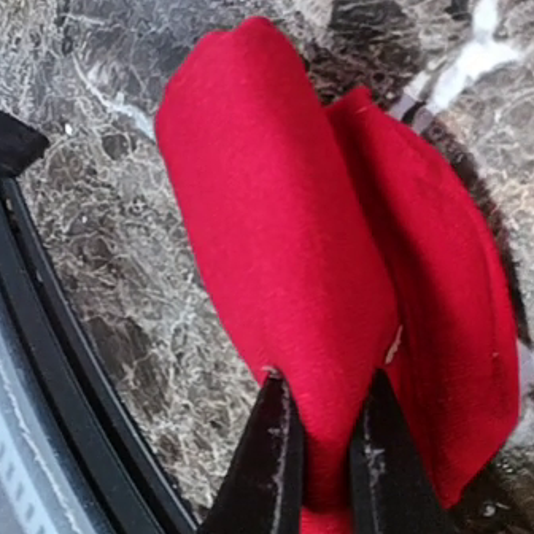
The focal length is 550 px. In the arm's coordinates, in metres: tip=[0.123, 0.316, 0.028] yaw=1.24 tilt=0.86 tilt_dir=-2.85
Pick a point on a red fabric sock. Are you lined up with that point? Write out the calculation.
Red fabric sock: pixel (342, 242)
Spot straight below the gripper: (391, 369)
Error right in the picture ≈ 0.004 m
Error up in the picture ≈ 0.025 m
Picture right, in the arm's axes = (cos(yaw), sin(yaw)) = (cos(1.24), sin(1.24)) = (0.325, 0.946)
Picture up, in the arm's axes = (-sin(yaw), cos(yaw)) = (-0.946, 0.325)
Move = error right × picture right + error up × picture up = 0.004 × (0.325, 0.946) + 0.025 × (-0.946, 0.325) = (-0.022, 0.012) m
Goal = tip + move = (0.123, 0.316) + (-0.022, 0.012) = (0.101, 0.328) m
Distance to move = √((-0.022)² + 0.012²) = 0.025 m
Lined up (within 0.02 m)? 0.025 ≥ 0.02, so no
